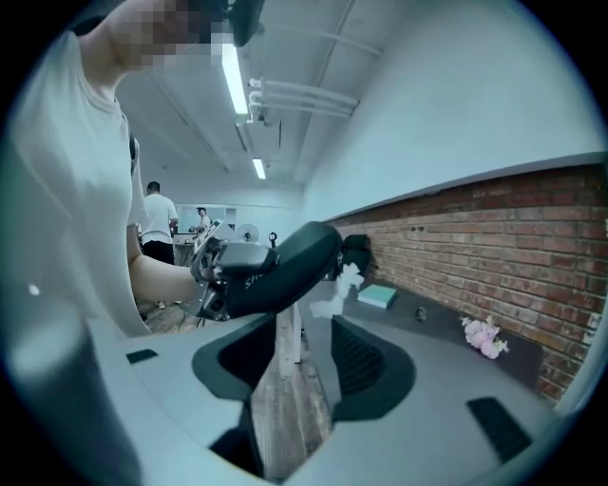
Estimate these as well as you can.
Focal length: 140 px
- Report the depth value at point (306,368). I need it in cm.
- 95.9 centimetres
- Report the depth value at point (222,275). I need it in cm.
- 16.1 centimetres
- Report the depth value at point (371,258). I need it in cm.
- 135.7 centimetres
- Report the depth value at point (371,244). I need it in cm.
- 137.2 centimetres
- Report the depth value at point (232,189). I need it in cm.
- 429.2 centimetres
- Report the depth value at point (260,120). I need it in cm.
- 171.6 centimetres
